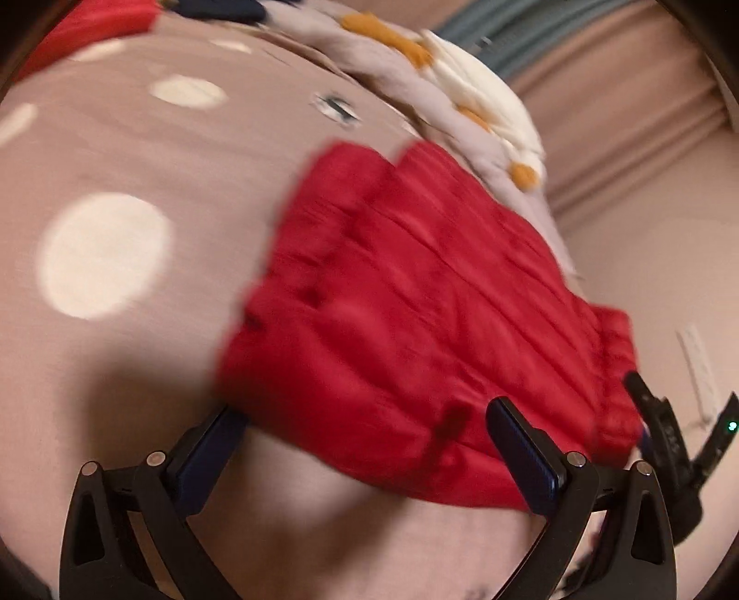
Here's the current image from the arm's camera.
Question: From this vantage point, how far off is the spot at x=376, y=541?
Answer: 103 mm

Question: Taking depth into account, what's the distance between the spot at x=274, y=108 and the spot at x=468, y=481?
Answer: 304 mm

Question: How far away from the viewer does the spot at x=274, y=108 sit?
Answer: 193 mm

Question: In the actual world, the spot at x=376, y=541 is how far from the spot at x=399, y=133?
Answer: 438 mm

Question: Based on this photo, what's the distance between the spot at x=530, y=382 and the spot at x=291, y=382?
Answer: 121 mm

